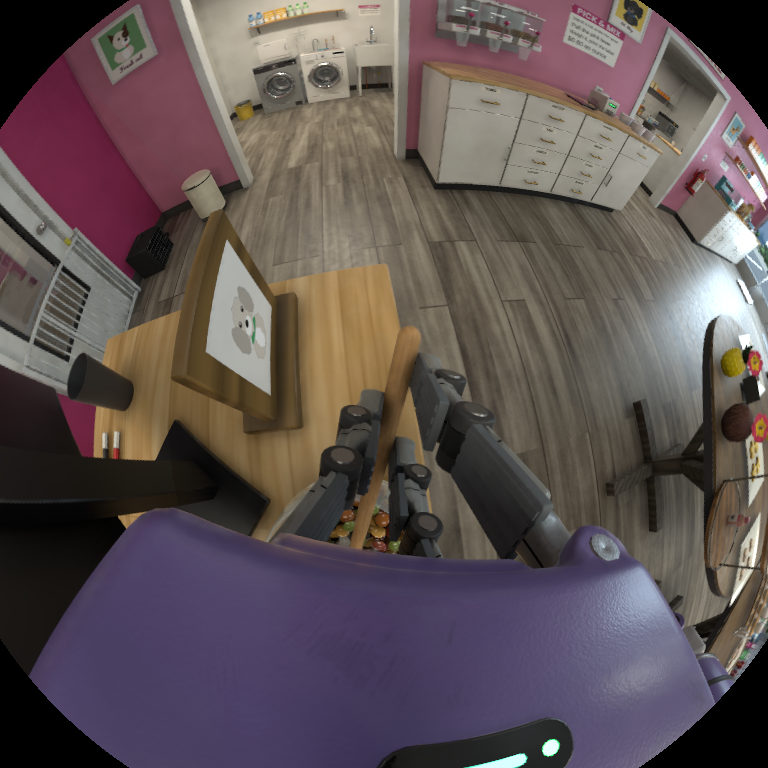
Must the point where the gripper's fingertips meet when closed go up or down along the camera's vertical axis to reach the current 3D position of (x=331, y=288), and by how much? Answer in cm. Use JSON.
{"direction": "up", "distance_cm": 16.8}

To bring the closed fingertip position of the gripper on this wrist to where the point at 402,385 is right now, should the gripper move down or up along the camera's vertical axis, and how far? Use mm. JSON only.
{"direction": "up", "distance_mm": 21}

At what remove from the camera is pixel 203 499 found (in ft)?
0.92

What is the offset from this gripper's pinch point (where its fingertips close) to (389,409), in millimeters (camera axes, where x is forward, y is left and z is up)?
(8, 1, 7)

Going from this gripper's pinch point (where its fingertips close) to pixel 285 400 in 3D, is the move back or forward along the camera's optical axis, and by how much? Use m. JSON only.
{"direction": "forward", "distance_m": 0.188}

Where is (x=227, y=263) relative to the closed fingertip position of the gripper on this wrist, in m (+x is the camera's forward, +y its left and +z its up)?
(0.077, 0.155, 0.138)

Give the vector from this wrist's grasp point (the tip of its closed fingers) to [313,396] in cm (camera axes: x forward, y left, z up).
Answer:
(20.9, 9.6, 0.5)

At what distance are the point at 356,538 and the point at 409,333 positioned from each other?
160mm

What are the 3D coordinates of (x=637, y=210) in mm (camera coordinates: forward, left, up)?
(1747, -2873, 1967)

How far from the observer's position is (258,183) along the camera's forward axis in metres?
1.73

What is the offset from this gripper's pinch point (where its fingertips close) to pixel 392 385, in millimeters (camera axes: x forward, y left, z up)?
(4, -1, 21)

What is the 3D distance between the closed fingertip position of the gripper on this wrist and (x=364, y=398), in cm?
2.0

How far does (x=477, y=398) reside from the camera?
1187mm

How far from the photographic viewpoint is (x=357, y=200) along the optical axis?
1.58 m

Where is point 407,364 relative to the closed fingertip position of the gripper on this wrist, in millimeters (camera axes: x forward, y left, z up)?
(-1, -8, 32)

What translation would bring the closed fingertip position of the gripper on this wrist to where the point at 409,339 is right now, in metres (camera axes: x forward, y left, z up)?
(-0.006, -0.009, 0.044)

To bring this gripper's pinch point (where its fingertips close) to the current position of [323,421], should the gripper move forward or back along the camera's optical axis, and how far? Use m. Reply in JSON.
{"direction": "forward", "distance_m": 0.200}

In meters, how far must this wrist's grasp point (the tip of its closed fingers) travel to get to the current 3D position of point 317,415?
0.22
